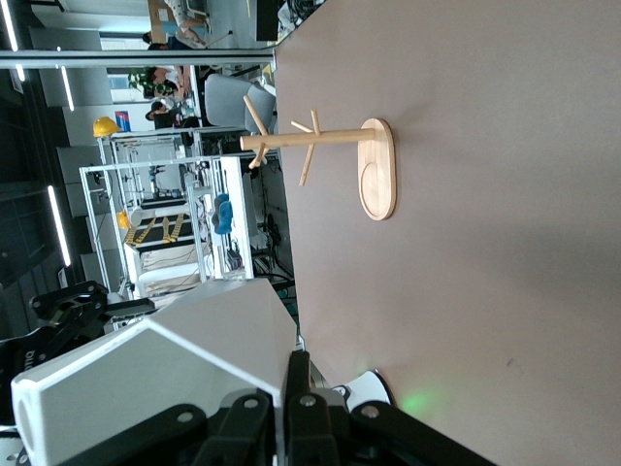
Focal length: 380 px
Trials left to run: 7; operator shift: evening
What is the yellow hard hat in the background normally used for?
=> It is normally worn to protect a person's head from knocks and falling objects.
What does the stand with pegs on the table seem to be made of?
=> It seems to be made of light-coloured wood.
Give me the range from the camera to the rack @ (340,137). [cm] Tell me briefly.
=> Estimated at 76.2cm.
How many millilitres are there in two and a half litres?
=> 2,500 millilitres
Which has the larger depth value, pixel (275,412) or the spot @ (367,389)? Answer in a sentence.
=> The spot @ (367,389) is the farther one.
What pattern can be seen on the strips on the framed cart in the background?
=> They have yellow and black hazard-style stripes.
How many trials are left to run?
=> There are 7 trials left to run.
